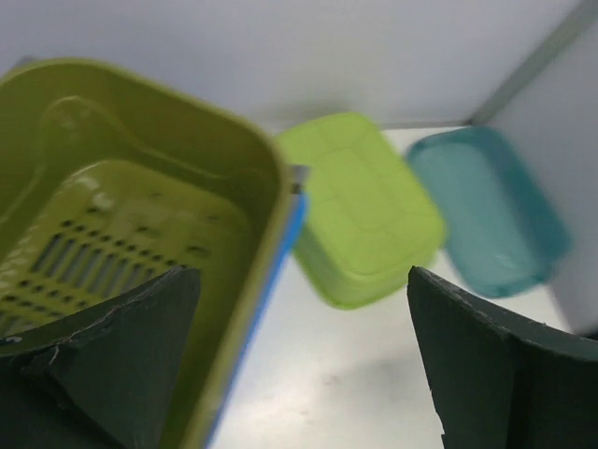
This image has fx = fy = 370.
If I wanted my jaws lined up with the olive-green basket near <132, 180>, how far would I slide sideways?
[1] right: 0.213 m
[2] left: 0.213 m
[2]
How far forward, along the gripper's axis, is the olive-green basket near <132, 180> from the tips of the jaws?
[1] 0.254 m
[2] 0.129 m
[1]
